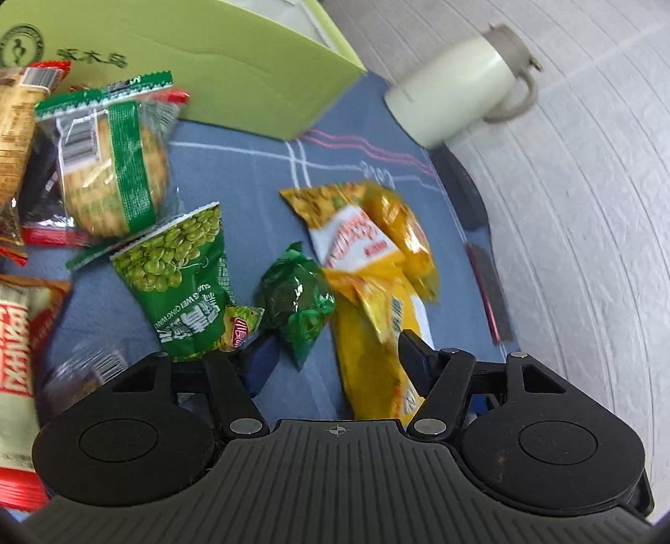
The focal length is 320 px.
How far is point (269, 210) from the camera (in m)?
0.206
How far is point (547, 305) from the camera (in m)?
0.436
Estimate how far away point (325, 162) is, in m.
0.275
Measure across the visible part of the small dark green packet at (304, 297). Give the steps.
Actual size: about 4.0 cm
Edge pixels: (266, 327), (326, 282)
Size in pixels = sqrt((326 - 266)^2 + (327 - 282)^2) = 75 px
